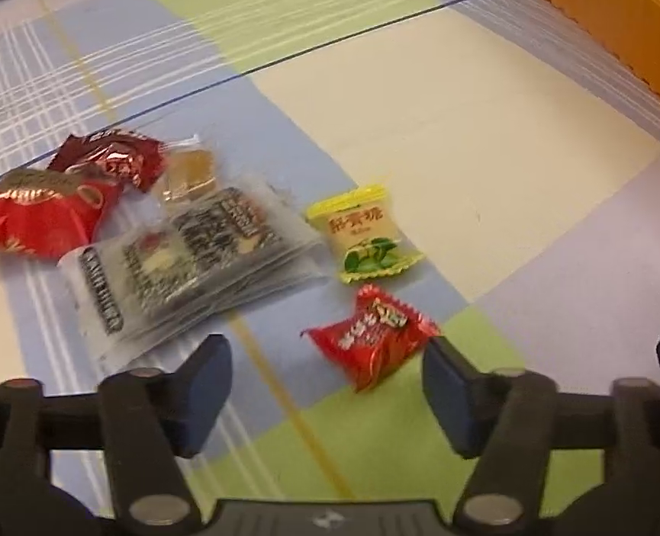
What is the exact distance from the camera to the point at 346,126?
0.25 m

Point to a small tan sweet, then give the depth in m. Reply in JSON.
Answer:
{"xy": [190, 173], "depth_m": 0.224}

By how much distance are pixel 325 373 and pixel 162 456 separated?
0.350ft

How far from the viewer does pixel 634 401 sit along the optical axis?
83 millimetres

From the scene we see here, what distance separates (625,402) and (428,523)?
4.3cm

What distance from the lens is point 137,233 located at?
191 millimetres

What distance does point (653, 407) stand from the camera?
8.3 cm

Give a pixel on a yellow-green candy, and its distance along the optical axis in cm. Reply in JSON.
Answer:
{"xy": [362, 239], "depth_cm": 19.9}

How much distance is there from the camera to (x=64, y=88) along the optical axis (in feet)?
0.93

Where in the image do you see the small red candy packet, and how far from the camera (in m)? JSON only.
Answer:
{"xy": [371, 335], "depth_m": 0.165}

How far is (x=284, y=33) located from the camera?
309mm

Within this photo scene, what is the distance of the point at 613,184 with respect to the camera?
0.746 feet

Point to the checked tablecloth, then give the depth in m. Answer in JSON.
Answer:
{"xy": [495, 154], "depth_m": 0.242}

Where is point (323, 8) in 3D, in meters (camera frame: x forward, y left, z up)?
(0.330, 0.004, 0.162)

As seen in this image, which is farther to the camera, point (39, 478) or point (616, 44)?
point (616, 44)

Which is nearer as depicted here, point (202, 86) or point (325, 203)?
point (325, 203)

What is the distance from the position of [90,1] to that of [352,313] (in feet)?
1.05

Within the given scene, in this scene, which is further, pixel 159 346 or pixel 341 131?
pixel 341 131

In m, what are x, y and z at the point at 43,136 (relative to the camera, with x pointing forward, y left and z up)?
(0.256, 0.145, 0.063)

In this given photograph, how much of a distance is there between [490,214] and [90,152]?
0.17 m

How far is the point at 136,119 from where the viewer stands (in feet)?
0.86
